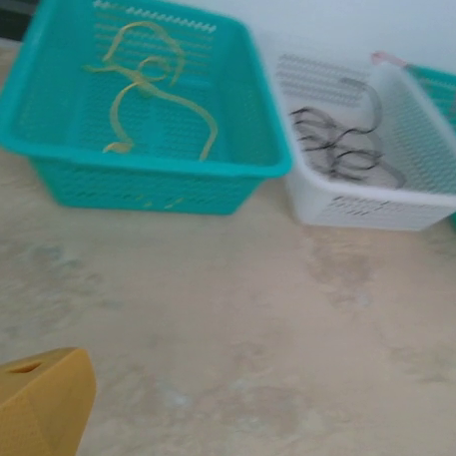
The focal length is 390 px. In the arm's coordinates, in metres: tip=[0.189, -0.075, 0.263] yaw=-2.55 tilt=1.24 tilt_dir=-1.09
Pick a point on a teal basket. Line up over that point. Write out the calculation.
Teal basket: at (49, 119)
Going straight down, the gripper lands: below the image
Gap right in the image ≈ -0.196 m
Gap up in the image ≈ 0.316 m
Image right, in the arm's axes = (cos(yaw), sin(yaw)) = (cos(-2.55), sin(-2.55)) = (-0.830, -0.558)
Image up, in the arm's axes = (-sin(yaw), cos(yaw)) = (0.558, -0.830)
Move = gap right × image right + gap up × image up = -0.196 × (-0.830, -0.558) + 0.316 × (0.558, -0.830) = (0.339, -0.153) m
Target = tip + move = (0.189, -0.075) + (0.339, -0.153) = (0.528, -0.228) m
Length of the move = √(0.339² + (-0.153)²) = 0.372 m
Lined up to begin with (within 0.02 m)? 0.372 ≥ 0.02, so no
